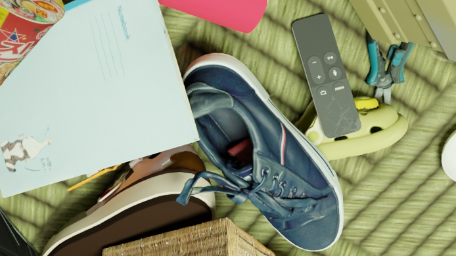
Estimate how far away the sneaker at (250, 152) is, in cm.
67.0
